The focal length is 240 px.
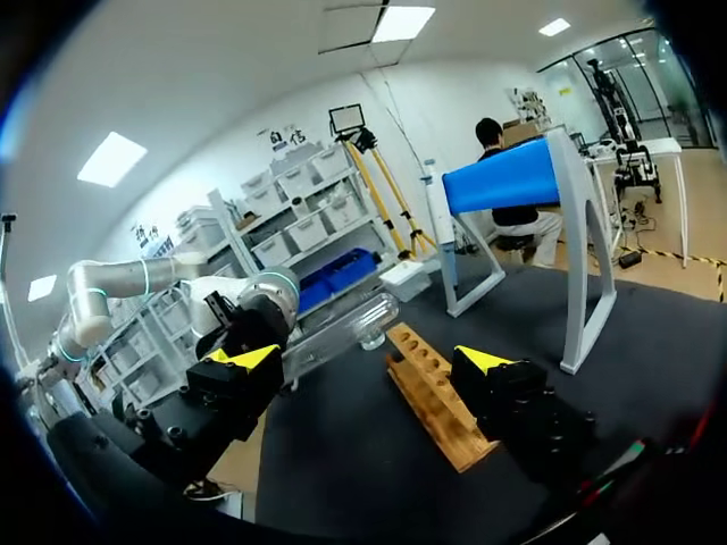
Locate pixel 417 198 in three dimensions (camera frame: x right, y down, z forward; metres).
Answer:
(0.555, -0.753, 2.591)

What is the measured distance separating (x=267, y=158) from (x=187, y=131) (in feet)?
3.157

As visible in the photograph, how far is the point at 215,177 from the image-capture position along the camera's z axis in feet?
6.749

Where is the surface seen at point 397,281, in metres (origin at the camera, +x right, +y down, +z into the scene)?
(0.078, 0.043, 0.646)

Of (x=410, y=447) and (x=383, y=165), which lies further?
(x=383, y=165)

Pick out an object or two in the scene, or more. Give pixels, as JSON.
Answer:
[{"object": "holed wooden rack", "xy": [439, 404]}]

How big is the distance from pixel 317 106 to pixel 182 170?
5.594 ft

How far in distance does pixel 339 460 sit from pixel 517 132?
12.420ft

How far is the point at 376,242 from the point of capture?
2548mm

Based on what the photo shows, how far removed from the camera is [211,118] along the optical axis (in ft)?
5.513

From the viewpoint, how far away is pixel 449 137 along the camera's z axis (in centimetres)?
263.5

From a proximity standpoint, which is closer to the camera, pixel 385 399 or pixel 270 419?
pixel 385 399

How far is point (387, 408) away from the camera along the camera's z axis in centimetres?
33.0

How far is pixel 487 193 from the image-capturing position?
0.285 metres

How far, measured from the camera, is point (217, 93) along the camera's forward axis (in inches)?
54.87

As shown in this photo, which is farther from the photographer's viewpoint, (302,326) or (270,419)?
(302,326)

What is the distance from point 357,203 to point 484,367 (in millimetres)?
2376

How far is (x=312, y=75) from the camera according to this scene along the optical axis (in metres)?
1.949
